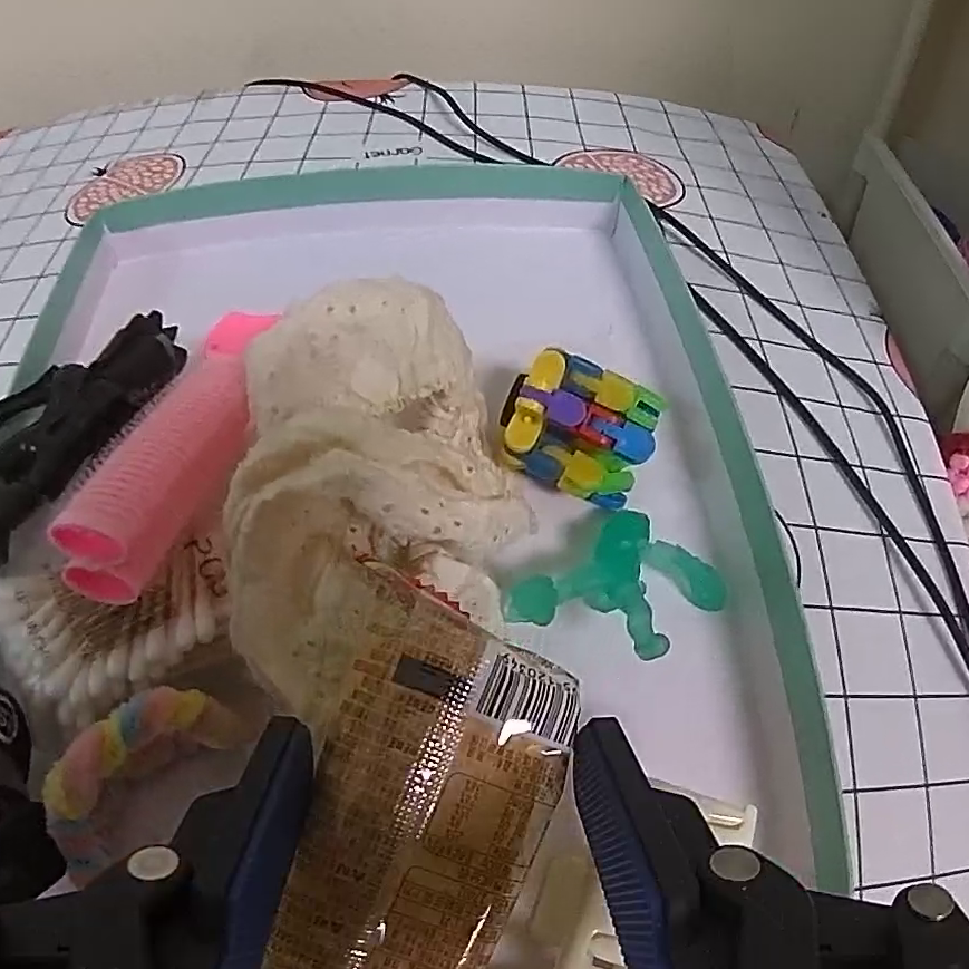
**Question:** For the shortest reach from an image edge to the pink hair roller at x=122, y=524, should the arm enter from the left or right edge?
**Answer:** Left

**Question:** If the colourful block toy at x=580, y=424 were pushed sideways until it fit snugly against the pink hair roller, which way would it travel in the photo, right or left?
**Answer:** Left

